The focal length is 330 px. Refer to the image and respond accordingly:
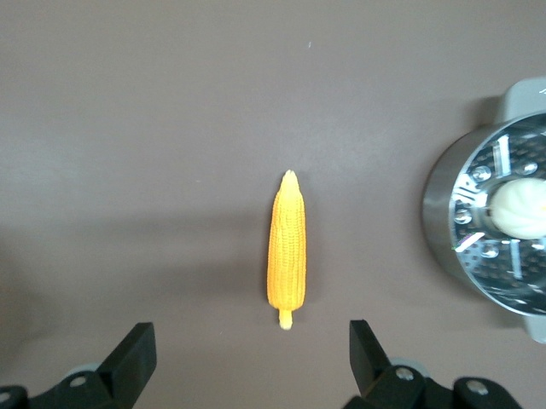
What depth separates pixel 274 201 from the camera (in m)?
0.45

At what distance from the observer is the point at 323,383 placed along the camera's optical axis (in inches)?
18.49

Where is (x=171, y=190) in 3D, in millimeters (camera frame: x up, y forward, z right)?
(21, 454, -142)

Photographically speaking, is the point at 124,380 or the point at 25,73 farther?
the point at 25,73

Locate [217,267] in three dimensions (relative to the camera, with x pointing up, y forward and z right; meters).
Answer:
(-0.086, 0.460, -0.080)

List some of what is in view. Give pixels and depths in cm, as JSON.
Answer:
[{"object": "pale bun", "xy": [520, 210], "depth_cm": 40.0}, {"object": "steel steamer pot", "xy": [439, 216], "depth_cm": 39.3}]

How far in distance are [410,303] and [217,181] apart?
31.7cm

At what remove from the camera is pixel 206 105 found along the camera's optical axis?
17.45 inches

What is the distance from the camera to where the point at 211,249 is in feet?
1.50

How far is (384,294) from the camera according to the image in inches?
18.02

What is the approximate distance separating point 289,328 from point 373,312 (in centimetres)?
11.9

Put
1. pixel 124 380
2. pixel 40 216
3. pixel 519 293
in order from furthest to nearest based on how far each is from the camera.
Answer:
1. pixel 40 216
2. pixel 519 293
3. pixel 124 380

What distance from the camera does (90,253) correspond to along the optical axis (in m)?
0.46

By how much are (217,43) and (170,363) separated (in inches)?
17.78

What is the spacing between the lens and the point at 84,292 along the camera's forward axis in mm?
468

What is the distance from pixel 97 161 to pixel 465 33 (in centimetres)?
52.1

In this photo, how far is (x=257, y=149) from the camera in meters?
0.45

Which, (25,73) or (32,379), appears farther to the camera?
(32,379)
